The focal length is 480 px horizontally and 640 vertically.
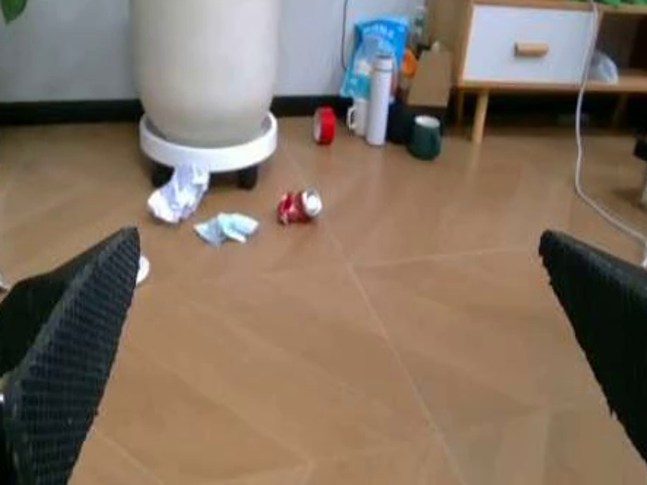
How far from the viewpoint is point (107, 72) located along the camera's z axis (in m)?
1.529

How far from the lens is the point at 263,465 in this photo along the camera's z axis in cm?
66.2

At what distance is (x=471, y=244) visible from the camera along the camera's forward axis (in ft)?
3.874

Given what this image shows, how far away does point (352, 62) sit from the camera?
168.8 cm

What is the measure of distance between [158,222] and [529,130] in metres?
1.476

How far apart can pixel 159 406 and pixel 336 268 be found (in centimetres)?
46.4

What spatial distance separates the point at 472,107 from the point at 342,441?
5.142 ft

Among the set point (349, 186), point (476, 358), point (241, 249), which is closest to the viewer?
point (476, 358)

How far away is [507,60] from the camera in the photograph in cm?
160.9

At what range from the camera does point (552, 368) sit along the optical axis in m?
0.877

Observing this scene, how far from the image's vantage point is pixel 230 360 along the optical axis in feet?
2.642

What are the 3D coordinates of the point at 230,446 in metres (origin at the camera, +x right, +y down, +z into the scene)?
(-0.139, 0.223, 0.677)

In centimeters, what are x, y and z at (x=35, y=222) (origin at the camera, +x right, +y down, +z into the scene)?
(-69.1, -3.5, 106.2)

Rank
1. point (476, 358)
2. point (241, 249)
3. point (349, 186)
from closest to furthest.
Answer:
point (476, 358)
point (241, 249)
point (349, 186)

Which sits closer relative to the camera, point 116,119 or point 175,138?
point 175,138

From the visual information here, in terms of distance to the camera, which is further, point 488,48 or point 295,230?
point 488,48

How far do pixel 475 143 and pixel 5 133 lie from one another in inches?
63.27

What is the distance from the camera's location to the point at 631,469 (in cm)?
73.1

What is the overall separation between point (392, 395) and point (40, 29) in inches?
55.30

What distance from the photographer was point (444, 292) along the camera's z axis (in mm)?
1022

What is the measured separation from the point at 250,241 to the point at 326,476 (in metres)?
0.532

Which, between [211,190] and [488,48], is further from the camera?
[488,48]

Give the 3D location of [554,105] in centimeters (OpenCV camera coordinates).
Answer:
(100.4, -44.9, 210.3)
